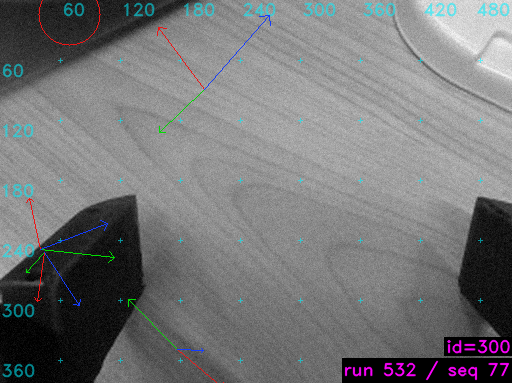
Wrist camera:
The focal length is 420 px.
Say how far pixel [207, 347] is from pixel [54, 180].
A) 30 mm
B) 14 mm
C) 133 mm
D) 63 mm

D

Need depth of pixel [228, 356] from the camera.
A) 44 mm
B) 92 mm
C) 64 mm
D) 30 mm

B

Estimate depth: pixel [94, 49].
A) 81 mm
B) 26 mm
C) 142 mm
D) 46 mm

C

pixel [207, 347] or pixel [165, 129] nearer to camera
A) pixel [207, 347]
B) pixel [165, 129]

A

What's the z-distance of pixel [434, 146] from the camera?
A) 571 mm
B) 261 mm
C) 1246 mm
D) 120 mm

D

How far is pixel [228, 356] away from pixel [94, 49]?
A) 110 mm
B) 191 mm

A

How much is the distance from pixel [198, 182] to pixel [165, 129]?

22 mm

